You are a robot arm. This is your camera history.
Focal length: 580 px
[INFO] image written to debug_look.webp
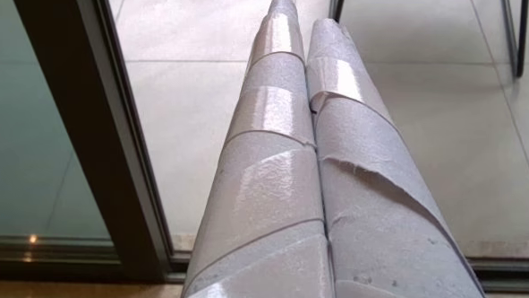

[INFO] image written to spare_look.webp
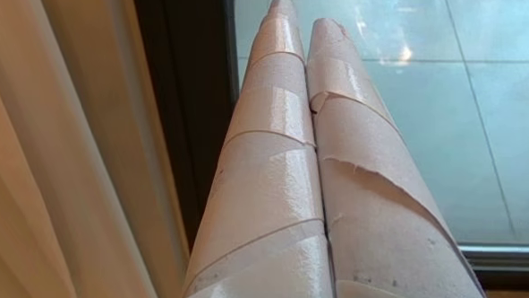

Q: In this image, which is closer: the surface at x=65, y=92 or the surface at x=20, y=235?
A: The surface at x=65, y=92 is the nearer one.
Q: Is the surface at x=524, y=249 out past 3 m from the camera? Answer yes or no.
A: no
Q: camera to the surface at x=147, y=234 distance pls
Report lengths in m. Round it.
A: The depth is 0.9 m.
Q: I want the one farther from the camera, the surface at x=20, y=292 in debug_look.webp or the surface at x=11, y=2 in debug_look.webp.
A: My answer is the surface at x=20, y=292 in debug_look.webp.
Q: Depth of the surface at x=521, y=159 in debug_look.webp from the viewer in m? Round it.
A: Depth: 1.5 m.
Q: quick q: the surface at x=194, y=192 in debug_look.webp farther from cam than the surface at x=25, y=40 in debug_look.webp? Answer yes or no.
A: yes
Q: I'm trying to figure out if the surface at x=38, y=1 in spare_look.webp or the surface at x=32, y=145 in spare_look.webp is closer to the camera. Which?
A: It looks like the surface at x=38, y=1 in spare_look.webp is nearer.
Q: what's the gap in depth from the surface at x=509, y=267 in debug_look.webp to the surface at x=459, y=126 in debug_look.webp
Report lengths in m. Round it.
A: Around 0.4 m, I think.
